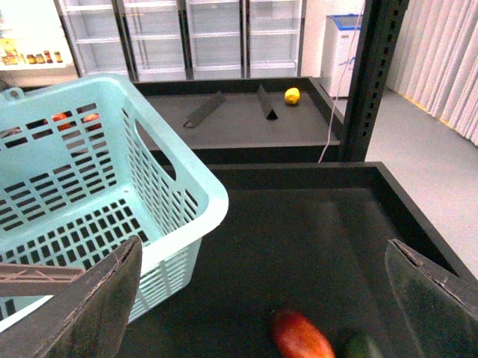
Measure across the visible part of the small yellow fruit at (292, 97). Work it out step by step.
Physical size ≈ 8.2 cm
Endpoints: (292, 87), (292, 106)
Size in the image = 106 - 87 = 19 px
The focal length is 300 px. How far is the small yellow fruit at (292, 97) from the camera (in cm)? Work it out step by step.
Distance from the camera = focal length * physical size / size in the image = 300 * 8.2 / 19 = 129.5 cm
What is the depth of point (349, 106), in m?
0.777
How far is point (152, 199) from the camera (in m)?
0.413
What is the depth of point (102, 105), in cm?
40.4
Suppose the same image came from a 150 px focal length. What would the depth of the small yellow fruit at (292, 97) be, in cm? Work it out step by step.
Distance from the camera = focal length * physical size / size in the image = 150 * 8.2 / 19 = 64.7 cm
